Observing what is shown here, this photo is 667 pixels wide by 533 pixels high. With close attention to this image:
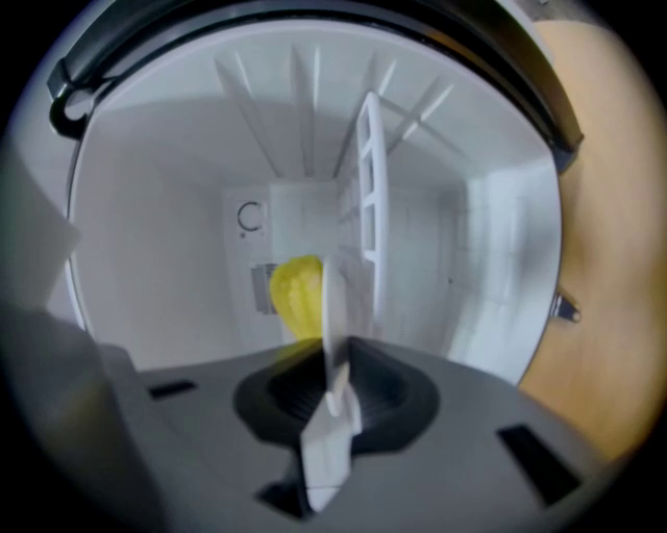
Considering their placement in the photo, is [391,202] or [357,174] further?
[391,202]

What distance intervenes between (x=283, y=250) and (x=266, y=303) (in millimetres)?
93

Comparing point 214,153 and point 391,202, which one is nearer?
point 214,153

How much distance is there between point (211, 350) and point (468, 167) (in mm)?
394

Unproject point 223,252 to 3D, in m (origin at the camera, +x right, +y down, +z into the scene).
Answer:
(-0.173, -0.016, 0.211)

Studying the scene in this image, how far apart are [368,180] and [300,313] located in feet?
0.354

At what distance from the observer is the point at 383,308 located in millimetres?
112

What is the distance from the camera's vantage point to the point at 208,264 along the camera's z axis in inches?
6.92

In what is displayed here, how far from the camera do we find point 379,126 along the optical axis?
0.243 ft

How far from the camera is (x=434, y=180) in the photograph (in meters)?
0.196

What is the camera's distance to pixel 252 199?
0.212 metres

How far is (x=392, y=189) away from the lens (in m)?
0.238

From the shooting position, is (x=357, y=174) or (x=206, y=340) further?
(x=206, y=340)

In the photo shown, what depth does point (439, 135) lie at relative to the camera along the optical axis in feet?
0.323

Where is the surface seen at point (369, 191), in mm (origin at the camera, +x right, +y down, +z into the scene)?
(22, -47, 97)

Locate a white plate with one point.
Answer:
(337, 302)

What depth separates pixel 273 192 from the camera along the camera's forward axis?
0.215 m

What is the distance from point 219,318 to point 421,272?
337 millimetres
